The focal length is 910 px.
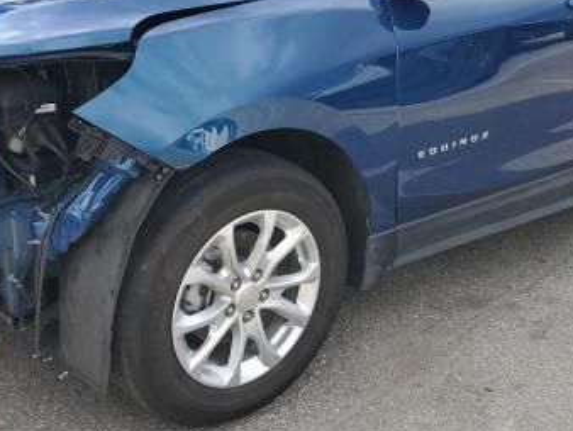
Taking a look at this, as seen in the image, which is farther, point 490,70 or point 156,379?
point 490,70

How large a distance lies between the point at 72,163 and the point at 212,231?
17.6 inches

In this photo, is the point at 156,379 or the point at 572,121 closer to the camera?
the point at 156,379

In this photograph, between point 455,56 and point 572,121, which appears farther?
point 572,121

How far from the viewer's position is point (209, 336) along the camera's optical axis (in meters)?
2.77

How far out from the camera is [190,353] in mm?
2761

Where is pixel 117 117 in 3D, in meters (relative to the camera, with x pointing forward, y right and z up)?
(2.35, -0.44, 0.25)

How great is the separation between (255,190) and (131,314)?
50 centimetres

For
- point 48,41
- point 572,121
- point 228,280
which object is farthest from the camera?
point 572,121

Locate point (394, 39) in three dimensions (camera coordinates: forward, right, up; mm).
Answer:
(2892, 345, 562)

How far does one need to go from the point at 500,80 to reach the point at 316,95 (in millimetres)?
869

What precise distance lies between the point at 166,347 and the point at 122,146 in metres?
0.61

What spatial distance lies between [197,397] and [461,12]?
154cm

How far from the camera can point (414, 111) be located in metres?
2.99

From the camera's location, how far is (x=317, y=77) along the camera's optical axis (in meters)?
2.71

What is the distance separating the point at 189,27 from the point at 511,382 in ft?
5.50

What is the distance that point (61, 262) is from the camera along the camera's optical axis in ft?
8.57

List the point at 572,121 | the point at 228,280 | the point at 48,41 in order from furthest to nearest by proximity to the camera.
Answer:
the point at 572,121 > the point at 228,280 > the point at 48,41

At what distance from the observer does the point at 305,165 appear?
2969mm

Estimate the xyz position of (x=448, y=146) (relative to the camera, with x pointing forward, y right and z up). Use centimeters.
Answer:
(316, 56, 24)

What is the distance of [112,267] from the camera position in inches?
98.6

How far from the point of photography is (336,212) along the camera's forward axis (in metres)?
2.93

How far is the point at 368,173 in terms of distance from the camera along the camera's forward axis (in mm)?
2952
